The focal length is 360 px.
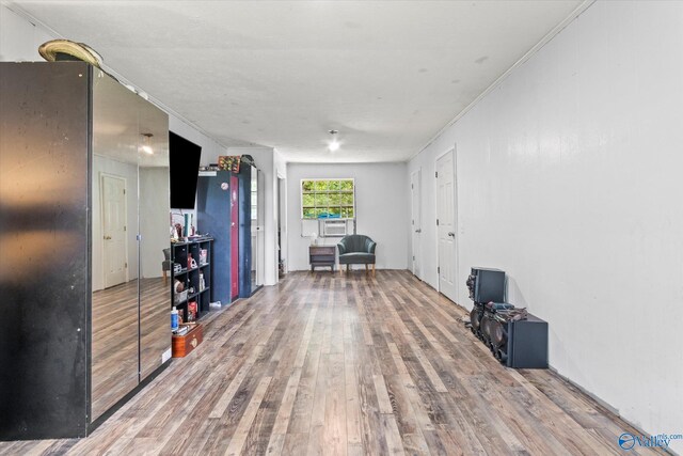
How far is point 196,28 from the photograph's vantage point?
8.75 feet

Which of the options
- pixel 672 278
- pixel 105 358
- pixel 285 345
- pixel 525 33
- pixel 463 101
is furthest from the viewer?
pixel 463 101

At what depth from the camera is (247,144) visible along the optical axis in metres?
6.59

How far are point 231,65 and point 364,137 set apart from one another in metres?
3.11

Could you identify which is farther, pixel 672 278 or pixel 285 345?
pixel 285 345

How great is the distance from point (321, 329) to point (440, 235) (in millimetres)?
2870

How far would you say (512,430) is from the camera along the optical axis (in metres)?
2.01

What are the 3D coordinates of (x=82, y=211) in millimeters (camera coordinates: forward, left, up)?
(2033, 1448, 90)

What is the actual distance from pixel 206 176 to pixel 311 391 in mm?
3702

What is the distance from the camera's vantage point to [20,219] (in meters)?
1.99

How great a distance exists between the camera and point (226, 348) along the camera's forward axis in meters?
3.39

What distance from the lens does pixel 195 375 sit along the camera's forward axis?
2801 millimetres

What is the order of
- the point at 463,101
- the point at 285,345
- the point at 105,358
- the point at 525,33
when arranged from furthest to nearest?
the point at 463,101, the point at 285,345, the point at 525,33, the point at 105,358

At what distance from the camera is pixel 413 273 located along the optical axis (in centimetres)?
812

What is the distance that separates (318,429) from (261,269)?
5067 mm

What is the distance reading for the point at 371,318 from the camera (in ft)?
14.5

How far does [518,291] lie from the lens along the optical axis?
3355mm

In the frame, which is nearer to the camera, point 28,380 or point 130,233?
point 28,380

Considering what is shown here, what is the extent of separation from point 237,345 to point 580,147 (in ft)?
10.7

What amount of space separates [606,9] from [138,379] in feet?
12.7

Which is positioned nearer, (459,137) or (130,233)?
(130,233)

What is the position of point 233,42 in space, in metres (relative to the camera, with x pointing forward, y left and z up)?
(2.88, 0.86, 1.47)

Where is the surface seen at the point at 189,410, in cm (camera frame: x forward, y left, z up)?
(228, 95, -114)
